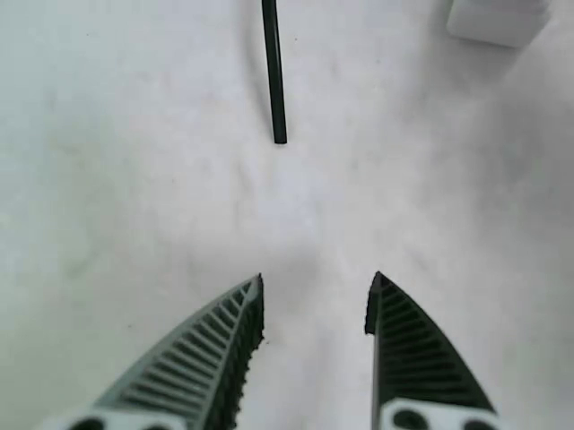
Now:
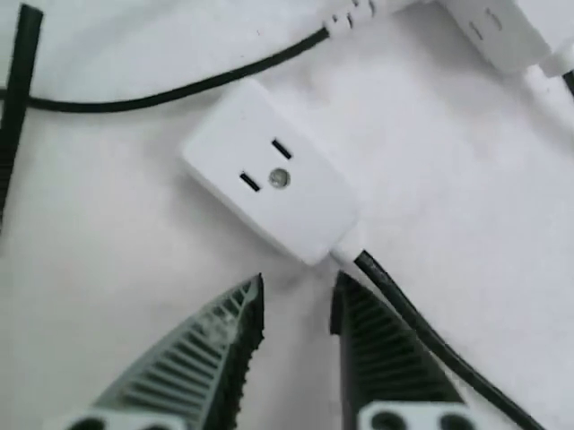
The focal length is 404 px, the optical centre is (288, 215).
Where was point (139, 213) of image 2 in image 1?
out of view
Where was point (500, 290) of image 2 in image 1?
out of view
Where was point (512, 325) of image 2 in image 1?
out of view
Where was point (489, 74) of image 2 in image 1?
out of view
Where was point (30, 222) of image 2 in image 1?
out of view
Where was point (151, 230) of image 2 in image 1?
out of view
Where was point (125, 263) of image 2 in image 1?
out of view
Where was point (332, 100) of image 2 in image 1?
out of view
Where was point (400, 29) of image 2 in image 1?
out of view
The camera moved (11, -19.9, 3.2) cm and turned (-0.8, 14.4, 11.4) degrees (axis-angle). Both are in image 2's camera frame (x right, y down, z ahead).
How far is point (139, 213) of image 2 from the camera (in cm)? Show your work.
In image 1: out of view, so can't triangulate
Estimated depth ~ 13.0 cm
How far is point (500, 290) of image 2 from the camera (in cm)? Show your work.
In image 1: out of view, so can't triangulate
Estimated depth ~ 13.6 cm
